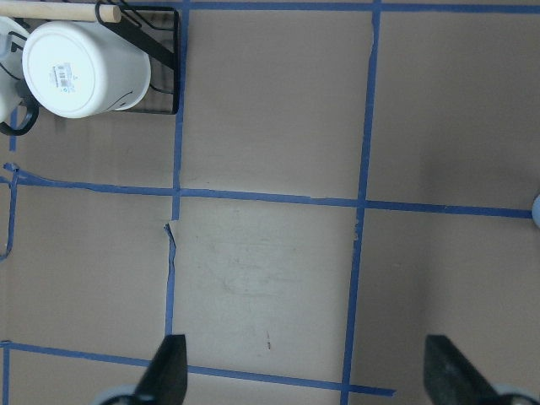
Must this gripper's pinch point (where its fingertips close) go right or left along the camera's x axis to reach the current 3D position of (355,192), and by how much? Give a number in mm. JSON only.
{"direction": "right", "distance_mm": 92}

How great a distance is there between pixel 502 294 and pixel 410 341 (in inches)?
4.93

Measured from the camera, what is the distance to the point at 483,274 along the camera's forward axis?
0.478 meters

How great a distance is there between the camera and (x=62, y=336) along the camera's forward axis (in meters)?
0.552

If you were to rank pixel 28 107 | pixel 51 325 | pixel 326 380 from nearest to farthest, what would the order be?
1. pixel 28 107
2. pixel 326 380
3. pixel 51 325

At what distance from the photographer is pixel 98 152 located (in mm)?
529

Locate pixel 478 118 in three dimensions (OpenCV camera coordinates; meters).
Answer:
(0.247, -0.103, 0.468)

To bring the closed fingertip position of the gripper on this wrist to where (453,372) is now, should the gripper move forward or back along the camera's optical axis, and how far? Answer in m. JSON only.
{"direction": "back", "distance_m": 0.039}

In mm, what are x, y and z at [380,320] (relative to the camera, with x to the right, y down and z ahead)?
(138, 147, 497)

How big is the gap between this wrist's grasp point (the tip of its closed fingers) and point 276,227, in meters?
0.347

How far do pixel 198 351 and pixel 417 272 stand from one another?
1.001ft

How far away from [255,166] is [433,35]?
0.876 ft

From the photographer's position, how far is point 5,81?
0.409 meters

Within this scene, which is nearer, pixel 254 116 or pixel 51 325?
pixel 254 116

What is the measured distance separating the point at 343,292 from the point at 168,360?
0.400 metres

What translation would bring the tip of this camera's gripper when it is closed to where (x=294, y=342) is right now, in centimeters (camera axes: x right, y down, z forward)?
(1.6, 12.3, 35.2)

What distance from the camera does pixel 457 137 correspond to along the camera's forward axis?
1.551 feet

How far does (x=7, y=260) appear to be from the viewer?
55.5cm

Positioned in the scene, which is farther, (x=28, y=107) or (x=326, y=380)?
(x=326, y=380)

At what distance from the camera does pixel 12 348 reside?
56.2cm

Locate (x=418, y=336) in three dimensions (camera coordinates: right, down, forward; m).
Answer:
(0.183, 0.166, 0.492)

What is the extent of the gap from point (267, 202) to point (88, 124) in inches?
10.43

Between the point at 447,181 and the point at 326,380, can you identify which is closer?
the point at 447,181

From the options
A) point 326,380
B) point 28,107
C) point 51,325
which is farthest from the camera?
point 51,325

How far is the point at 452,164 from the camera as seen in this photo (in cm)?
47.5

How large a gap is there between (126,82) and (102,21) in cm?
7.3

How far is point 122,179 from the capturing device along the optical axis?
52.7 cm
